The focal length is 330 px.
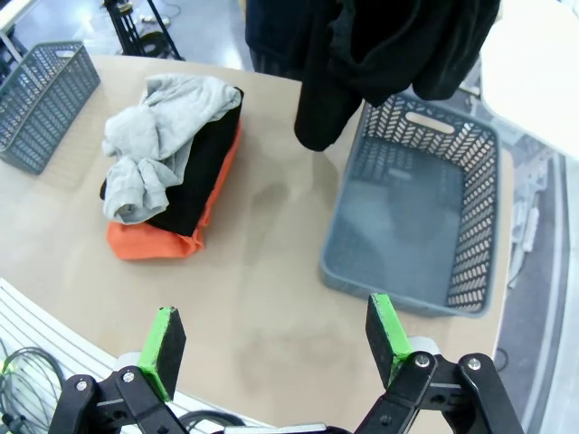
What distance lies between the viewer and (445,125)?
0.506 m

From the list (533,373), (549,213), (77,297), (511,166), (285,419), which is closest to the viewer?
(285,419)

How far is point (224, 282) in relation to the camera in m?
0.486

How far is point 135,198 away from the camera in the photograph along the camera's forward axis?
0.394m

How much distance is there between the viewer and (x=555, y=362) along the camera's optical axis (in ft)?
3.831

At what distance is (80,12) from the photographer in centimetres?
219.1

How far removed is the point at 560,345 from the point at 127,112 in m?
1.981

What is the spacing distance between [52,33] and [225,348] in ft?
11.019

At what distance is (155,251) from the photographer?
1.538 ft

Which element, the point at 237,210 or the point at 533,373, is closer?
the point at 237,210

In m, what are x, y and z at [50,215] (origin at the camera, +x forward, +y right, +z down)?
(0.531, -0.472, -0.021)

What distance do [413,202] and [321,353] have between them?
0.940ft

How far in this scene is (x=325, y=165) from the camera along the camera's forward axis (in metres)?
0.552

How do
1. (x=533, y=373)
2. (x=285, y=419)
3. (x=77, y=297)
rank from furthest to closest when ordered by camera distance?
(x=533, y=373)
(x=77, y=297)
(x=285, y=419)

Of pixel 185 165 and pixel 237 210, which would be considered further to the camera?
pixel 237 210

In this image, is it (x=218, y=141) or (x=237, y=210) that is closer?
(x=218, y=141)

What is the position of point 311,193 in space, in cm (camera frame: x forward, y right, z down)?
(53.4, 3.8, -5.3)

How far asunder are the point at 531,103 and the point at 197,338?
90.7 cm

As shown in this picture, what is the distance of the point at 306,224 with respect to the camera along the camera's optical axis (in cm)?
51.6

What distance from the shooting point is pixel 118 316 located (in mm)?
468

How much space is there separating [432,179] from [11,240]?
846 mm

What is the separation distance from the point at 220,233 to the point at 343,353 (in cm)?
26.2

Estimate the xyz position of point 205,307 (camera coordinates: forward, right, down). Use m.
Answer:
(0.474, -0.124, 0.123)
